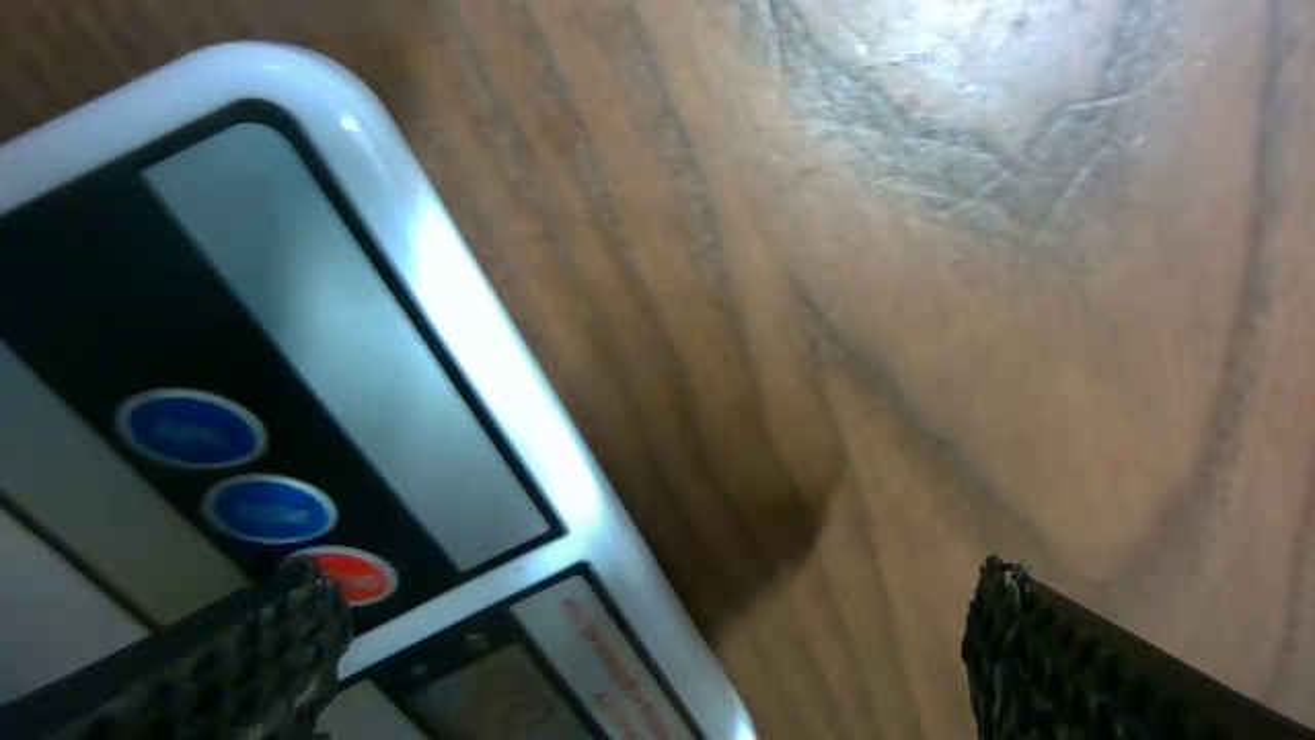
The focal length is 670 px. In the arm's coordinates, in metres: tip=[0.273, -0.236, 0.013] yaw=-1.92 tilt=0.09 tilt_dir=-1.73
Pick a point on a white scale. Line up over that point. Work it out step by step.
White scale: at (309, 309)
Where the gripper would land: (648, 540)
Offset right in the picture: about -0.042 m
Offset up in the picture: about 0.043 m
Picture right, in the arm's axes = (cos(yaw), sin(yaw)) = (cos(-1.92), sin(-1.92)) = (-0.342, -0.940)
Picture up, in the arm's axes = (-sin(yaw), cos(yaw)) = (0.940, -0.342)
Move = offset right * picture right + offset up * picture up = -0.042 * (-0.342, -0.940) + 0.043 * (0.940, -0.342) = (0.055, 0.025) m
Goal = tip + move = (0.273, -0.236) + (0.055, 0.025) = (0.328, -0.211) m
Distance to move = sqrt(0.055^2 + 0.025^2) = 0.060 m
Lined up before the move (within 0.02 m)? 0.060 >= 0.02, so no
